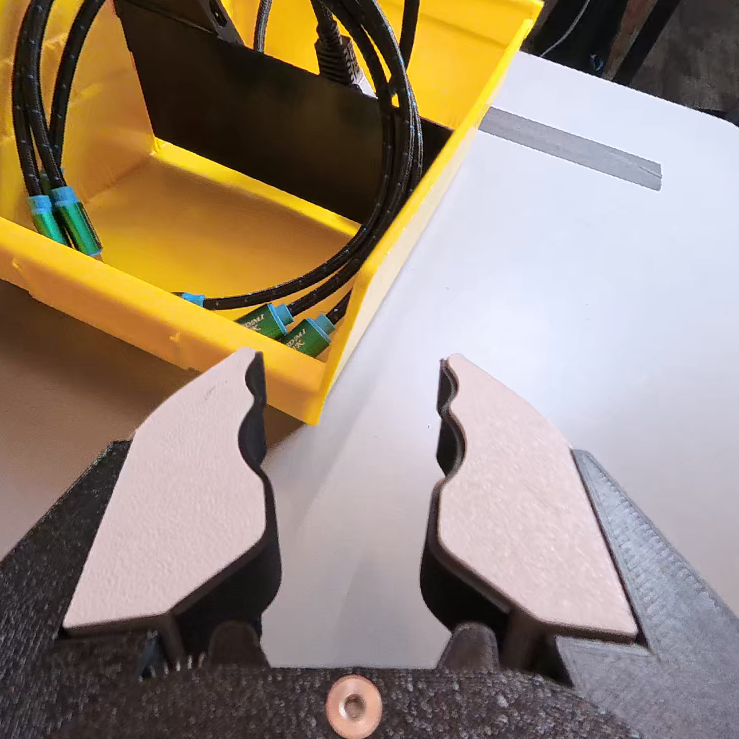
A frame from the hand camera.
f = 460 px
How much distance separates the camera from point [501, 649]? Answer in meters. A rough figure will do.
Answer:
0.07 m
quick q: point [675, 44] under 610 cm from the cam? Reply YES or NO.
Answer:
YES
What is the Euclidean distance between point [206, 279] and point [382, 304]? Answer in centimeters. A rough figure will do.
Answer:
10 cm
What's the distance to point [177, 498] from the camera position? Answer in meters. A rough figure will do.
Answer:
0.08 m
